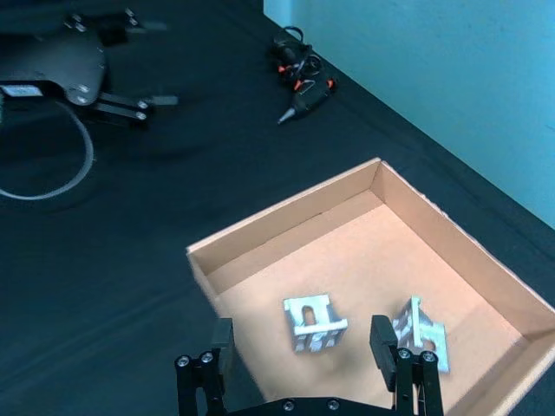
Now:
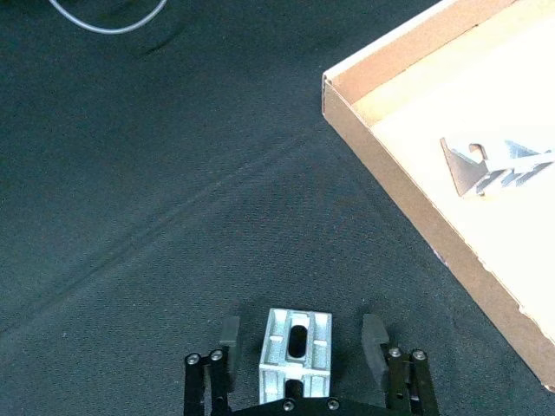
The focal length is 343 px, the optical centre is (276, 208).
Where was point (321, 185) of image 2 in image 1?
[182, 336]
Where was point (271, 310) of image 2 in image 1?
out of view
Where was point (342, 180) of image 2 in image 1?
[200, 333]
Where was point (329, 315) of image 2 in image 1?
out of view
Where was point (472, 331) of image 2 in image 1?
out of view
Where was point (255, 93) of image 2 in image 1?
[143, 252]
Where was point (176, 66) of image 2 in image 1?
[82, 224]
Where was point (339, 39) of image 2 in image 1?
[219, 214]
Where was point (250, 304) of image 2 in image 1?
out of view
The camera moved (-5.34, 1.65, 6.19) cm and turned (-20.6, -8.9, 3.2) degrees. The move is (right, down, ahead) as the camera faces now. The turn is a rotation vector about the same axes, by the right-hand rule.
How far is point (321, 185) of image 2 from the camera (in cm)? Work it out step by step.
Same point in image 1: (182, 336)
Lens distortion: small
Corrected for the turn = (182, 336) rotated by (20.6, 8.9, -3.2) degrees = (245, 209)
Disparity in x = 245 - 321 = -76 px
Pixels from centre = 245 - 276 = -31 px
Depth = (focal length * move right - pixels from centre * move ahead) / disparity = (343 * (-5.34) - (-31) * 6.19) / (-76) = (-1831.62 - (-191.89)) / (-76) = -1639.73 / (-76) = 21.6 cm
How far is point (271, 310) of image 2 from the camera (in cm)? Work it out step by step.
Same point in image 1: out of view, so can't triangulate
Depth by eye ≈ 19.0 cm
